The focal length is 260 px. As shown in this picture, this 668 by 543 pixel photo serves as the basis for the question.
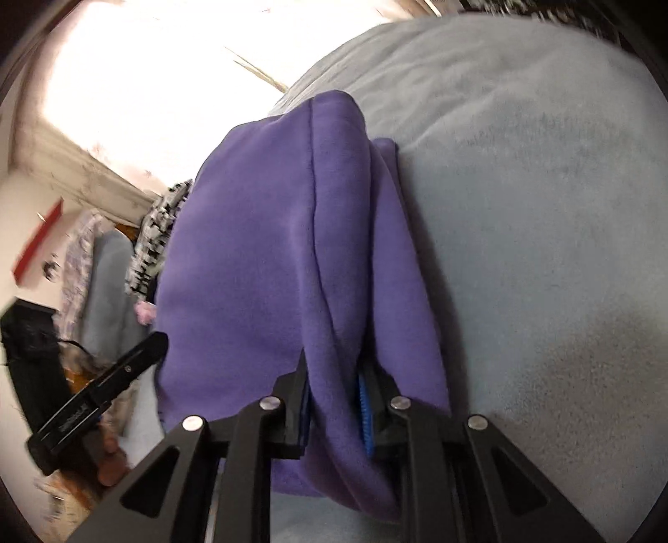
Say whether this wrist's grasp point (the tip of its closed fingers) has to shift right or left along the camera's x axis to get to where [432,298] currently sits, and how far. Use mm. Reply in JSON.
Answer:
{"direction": "right", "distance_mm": 46}

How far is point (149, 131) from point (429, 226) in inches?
64.41

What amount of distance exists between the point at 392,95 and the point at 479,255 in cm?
26.8

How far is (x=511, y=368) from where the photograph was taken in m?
0.08

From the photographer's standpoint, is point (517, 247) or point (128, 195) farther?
point (128, 195)

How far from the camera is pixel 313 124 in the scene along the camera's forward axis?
141 mm

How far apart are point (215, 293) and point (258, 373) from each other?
53 mm

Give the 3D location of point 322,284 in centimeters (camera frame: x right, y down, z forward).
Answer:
(-0.5, -0.1, 10.8)

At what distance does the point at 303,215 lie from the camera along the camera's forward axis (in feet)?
0.40

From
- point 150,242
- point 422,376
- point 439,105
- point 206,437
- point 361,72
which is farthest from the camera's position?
point 150,242

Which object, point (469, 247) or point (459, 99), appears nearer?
point (469, 247)

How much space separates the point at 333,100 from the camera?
0.14 m

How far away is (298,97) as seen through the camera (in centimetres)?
62.6

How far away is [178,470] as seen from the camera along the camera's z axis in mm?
43

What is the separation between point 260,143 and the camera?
0.534ft

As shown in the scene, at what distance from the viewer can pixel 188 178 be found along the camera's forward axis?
1286 mm

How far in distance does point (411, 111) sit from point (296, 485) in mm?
310

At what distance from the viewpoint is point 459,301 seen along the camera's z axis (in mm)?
107

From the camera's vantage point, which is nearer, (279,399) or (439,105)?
(279,399)

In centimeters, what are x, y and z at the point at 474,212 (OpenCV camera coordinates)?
(7.5, -4.0, 11.8)

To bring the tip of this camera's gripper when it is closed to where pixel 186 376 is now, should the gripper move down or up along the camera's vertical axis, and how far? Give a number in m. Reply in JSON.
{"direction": "down", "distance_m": 0.020}

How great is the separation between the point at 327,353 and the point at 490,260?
3.31 inches

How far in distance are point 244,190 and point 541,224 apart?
0.17m

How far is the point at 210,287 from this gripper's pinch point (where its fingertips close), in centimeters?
8.4

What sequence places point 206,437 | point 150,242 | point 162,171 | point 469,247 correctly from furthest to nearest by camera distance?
1. point 162,171
2. point 150,242
3. point 469,247
4. point 206,437

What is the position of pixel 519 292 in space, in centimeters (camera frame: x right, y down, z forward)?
(7.7, 0.2, 8.6)

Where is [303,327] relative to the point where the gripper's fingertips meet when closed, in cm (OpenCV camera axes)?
(-1.4, -2.0, -2.6)
